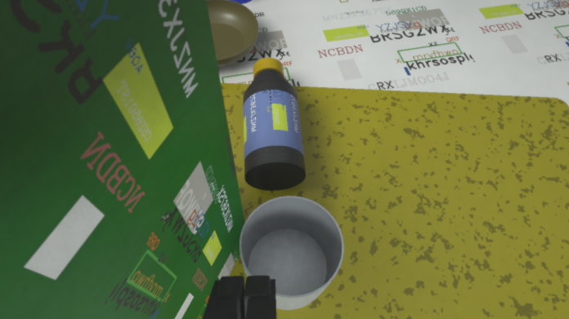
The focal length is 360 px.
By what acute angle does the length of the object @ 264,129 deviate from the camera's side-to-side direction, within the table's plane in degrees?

86

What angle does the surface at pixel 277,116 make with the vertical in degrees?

81

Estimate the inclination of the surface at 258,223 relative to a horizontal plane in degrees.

89

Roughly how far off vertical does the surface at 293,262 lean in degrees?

90

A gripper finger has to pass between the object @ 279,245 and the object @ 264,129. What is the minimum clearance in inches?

1.4

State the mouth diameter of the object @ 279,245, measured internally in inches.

2.5

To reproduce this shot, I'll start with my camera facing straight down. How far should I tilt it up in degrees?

31

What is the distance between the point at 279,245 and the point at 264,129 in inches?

3.7

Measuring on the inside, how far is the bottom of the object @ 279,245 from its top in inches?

2.3

